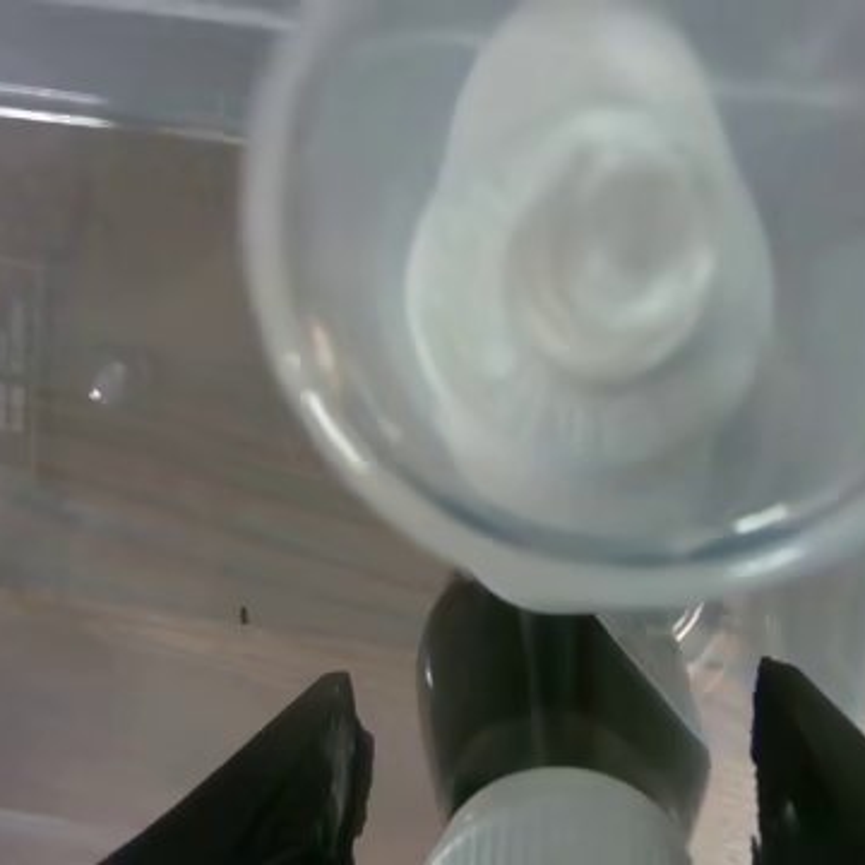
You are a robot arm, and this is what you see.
[request] Along the gripper's pointing direction, how far is the fingertip plane from the container at pixel column 58, row 500, in centimetres? Answer in a sentence.
[reply] Along the tool axis, the container at pixel column 58, row 500 sits beyond the tool tip by 9.1 cm.
[request] can u tell if the container at pixel column 58, row 500 is left or right of gripper
Answer in a sentence.
[reply] Horizontally, the container at pixel column 58, row 500 is offset from the gripper to the left.
